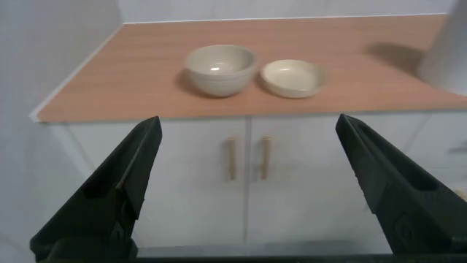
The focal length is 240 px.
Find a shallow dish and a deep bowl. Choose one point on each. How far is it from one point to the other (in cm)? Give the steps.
Shallow dish: at (292, 77), depth ≈ 54.7 cm
Deep bowl: at (221, 69), depth ≈ 53.2 cm
Difference across the image ≈ 16.5 cm
Depth difference = 54.7 - 53.2 = 1.5 cm
Straight-line distance = √(difference across the image² + depth difference²) = √(16.5² + 1.5²) = 16.6 cm
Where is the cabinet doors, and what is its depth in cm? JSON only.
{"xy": [244, 164], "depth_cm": 59.7}
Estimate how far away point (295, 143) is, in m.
0.550
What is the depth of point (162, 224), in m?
0.811
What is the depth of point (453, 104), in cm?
47.6
